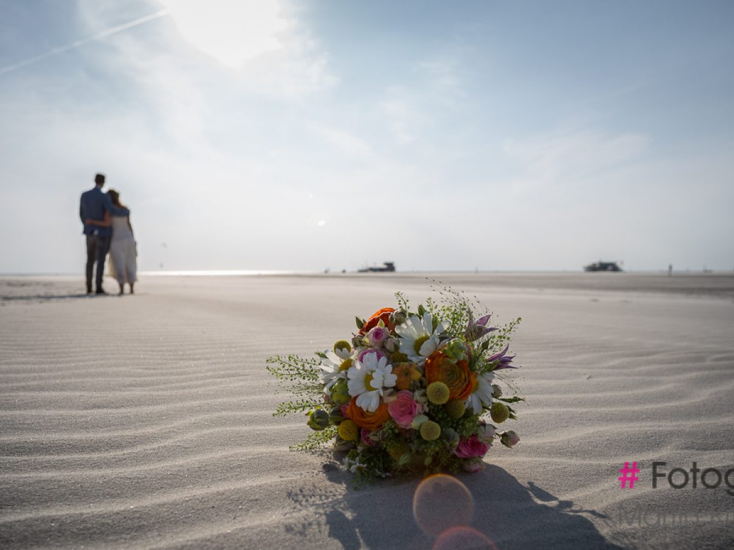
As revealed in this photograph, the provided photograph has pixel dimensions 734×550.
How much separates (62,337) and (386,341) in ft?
14.6

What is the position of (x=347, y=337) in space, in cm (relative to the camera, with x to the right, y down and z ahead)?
(-25, 76, 531)

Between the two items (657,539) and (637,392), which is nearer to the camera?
(657,539)

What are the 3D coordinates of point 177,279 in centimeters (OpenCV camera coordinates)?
(-1472, 40, 3321)

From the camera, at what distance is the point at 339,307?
9.17 m

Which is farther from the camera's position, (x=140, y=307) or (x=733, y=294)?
(x=733, y=294)

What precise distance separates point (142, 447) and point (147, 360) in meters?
1.98

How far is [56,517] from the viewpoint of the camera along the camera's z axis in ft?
4.77

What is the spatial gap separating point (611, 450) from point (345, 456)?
1341 mm

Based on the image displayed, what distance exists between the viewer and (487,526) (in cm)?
158

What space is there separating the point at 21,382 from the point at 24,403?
539mm

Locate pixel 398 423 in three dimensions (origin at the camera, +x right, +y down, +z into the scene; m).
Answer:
(0.11, 0.57, 1.69)

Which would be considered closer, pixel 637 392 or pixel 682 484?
pixel 682 484

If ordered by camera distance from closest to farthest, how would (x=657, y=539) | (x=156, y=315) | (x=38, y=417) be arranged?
(x=657, y=539), (x=38, y=417), (x=156, y=315)

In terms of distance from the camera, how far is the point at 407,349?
1744mm

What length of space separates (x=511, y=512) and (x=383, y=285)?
19.8 meters

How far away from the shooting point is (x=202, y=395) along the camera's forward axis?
9.55 feet

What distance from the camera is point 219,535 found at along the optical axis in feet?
4.67

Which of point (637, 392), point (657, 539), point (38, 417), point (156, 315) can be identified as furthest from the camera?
point (156, 315)

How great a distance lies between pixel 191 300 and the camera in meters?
10.4

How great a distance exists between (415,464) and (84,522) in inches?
49.5

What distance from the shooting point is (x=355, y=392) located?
1712 millimetres

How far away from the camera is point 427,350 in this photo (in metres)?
1.71
